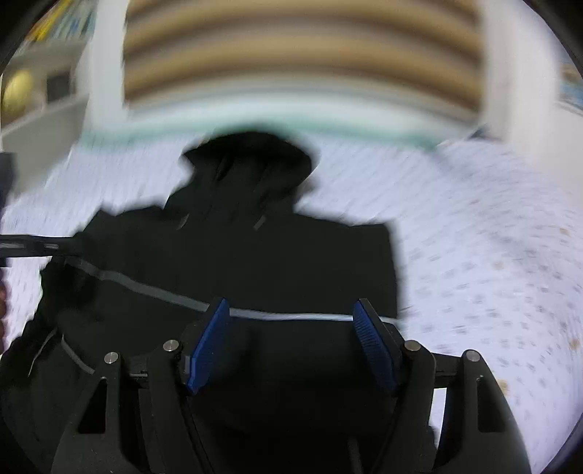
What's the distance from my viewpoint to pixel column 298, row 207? Maybe 0.381 m.
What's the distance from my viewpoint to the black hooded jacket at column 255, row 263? Maybe 0.282 m.
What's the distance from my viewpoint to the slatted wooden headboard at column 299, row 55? Maybe 0.502 m.
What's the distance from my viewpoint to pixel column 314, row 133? Maybe 0.593 m.
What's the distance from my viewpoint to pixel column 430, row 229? Maybe 0.326 m.
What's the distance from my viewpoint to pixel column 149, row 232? Maybe 0.310 m.
